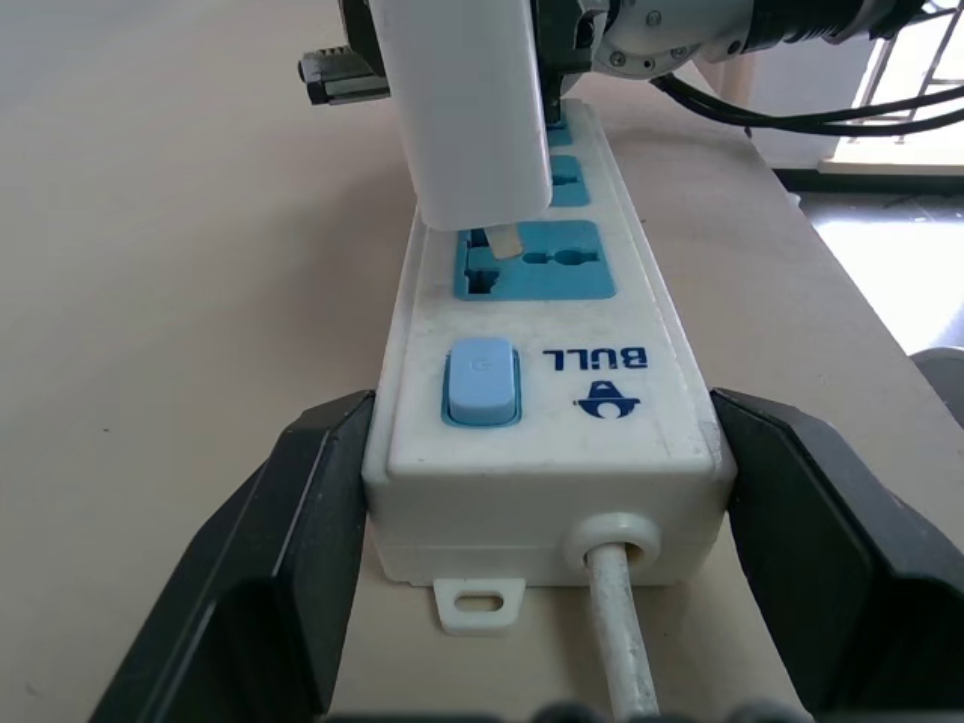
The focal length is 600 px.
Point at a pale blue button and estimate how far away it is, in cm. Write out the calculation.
Pixel: (482, 381)
Endpoints: (445, 382), (518, 382)
Apparent size = 518 − 445 = 73 px
Real size ≈ 1.2 cm
Depth = focal length × real size ÷ apparent size = 600 × 1.2 ÷ 73 = 9.9 cm
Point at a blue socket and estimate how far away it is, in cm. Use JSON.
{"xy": [536, 261], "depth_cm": 13.8}
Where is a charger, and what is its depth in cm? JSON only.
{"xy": [467, 106], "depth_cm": 8.9}
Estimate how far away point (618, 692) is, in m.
0.08
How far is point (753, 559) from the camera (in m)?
0.09
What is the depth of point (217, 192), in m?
0.23
